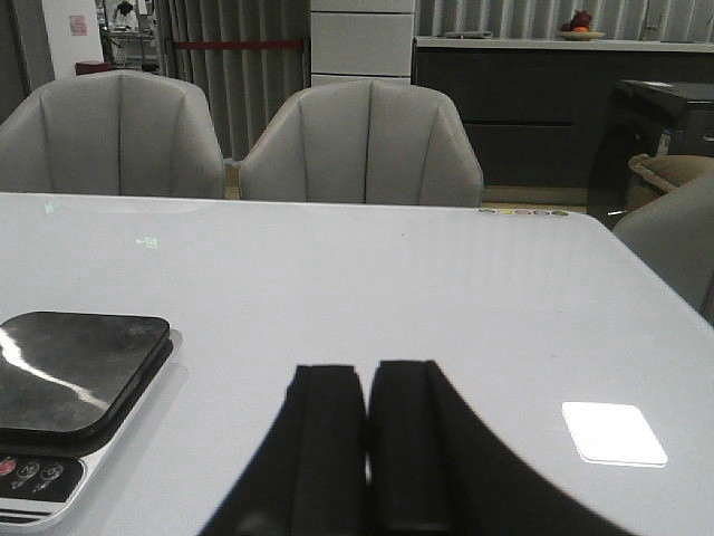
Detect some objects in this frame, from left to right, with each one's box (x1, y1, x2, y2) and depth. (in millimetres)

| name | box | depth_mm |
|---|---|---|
| gray upholstered chair | [0, 70, 224, 198] | 1179 |
| black kitchen scale | [0, 312, 172, 530] | 376 |
| gray upholstered chair | [240, 80, 483, 207] | 1158 |
| white square paper | [562, 402, 668, 467] | 396 |
| gray upholstered chair | [614, 174, 714, 325] | 732 |

